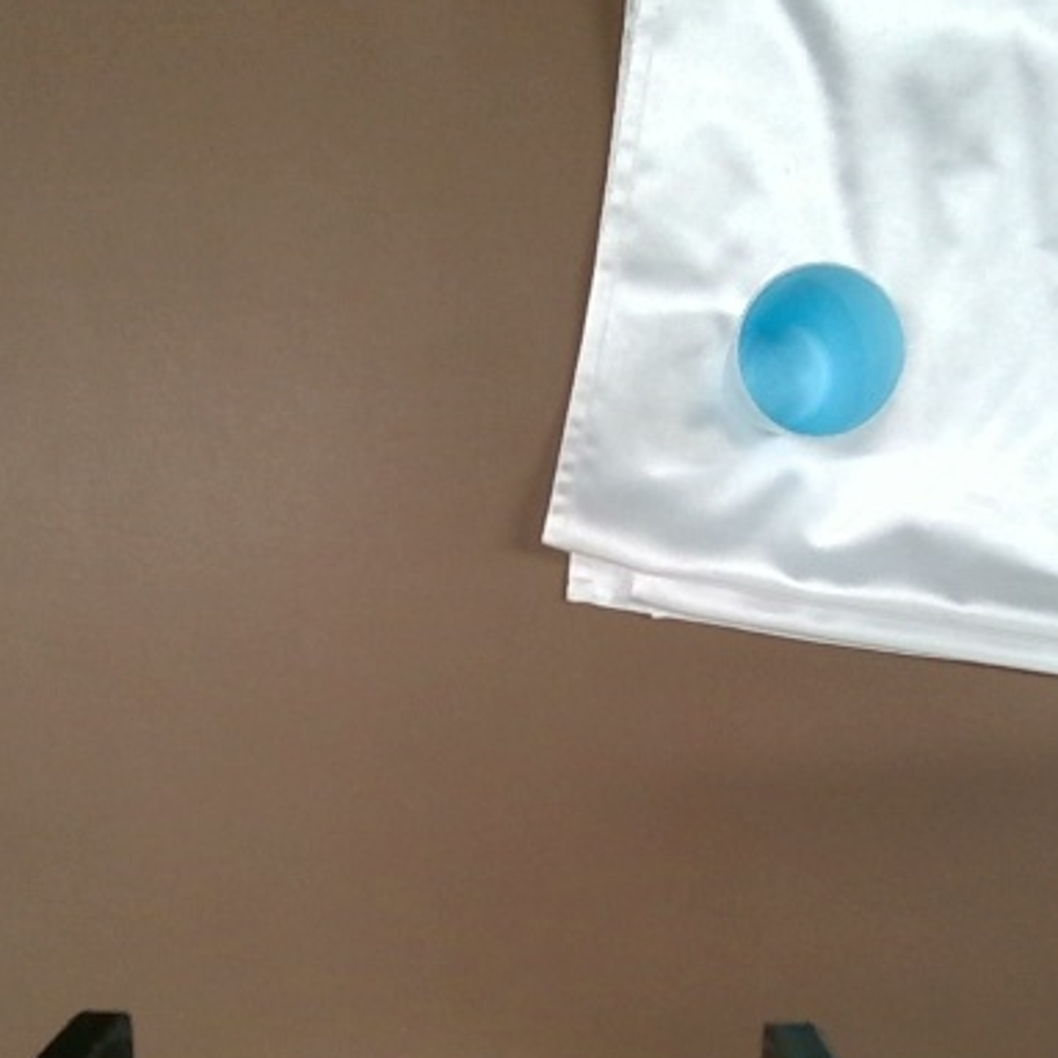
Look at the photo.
The breadth of the blue cup is about 7.3 cm.
